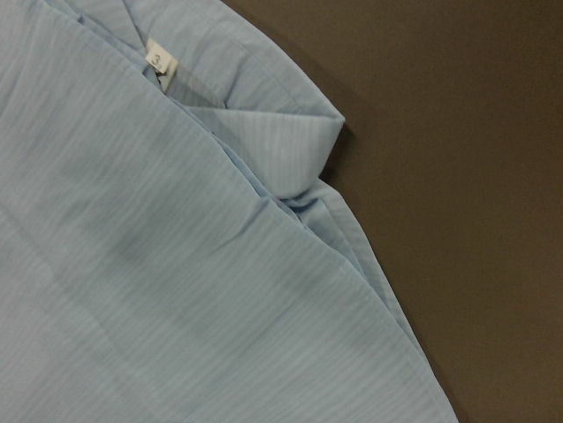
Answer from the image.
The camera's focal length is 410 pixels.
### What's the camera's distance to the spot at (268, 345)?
24.6cm

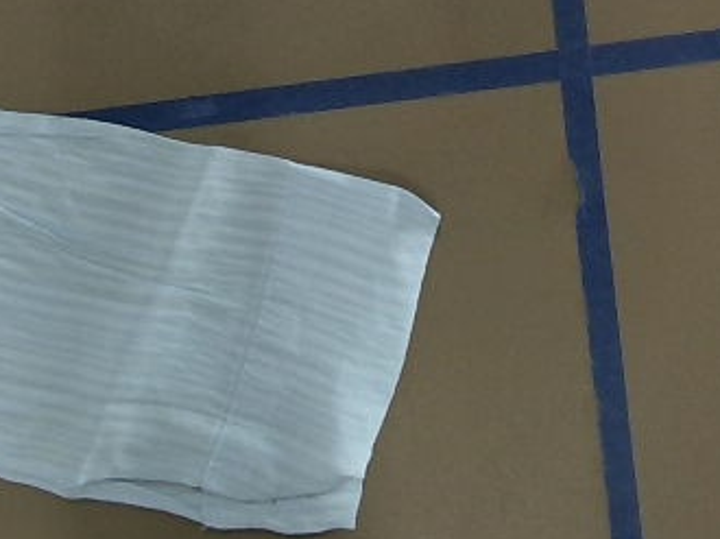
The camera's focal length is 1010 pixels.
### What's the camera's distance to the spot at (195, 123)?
32.5cm

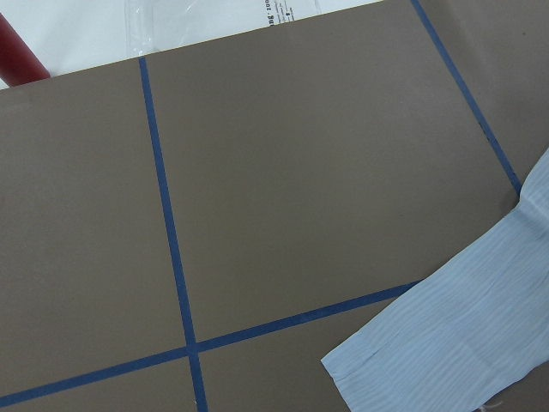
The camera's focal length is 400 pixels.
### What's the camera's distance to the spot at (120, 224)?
46.6cm

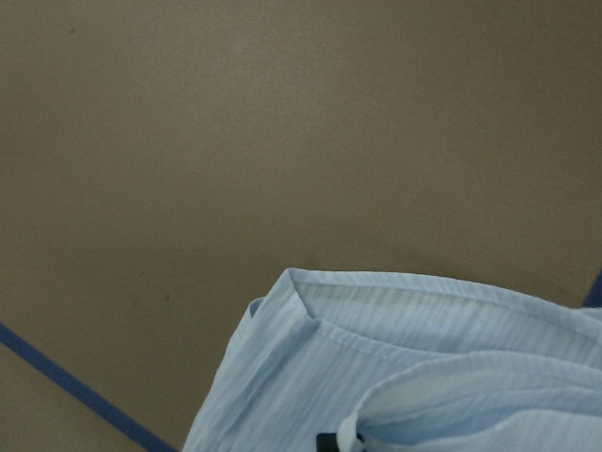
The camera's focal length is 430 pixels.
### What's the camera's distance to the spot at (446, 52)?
21.1cm

